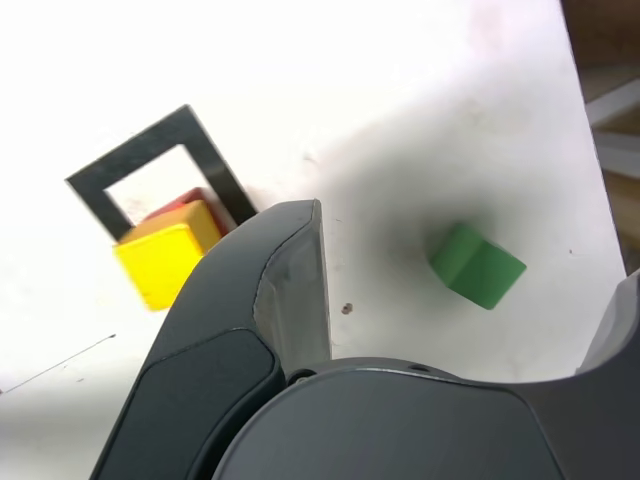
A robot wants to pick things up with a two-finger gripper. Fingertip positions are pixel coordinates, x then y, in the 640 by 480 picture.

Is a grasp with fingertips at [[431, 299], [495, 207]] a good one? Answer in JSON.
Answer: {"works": true}

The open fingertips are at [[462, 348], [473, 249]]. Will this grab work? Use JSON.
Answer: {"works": false, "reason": "finger_hits_object"}

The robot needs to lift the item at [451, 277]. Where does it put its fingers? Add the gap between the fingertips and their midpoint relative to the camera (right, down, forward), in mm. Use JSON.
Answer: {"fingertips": [[436, 305], [511, 213]], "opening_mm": 86, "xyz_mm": [115, 15, 287]}

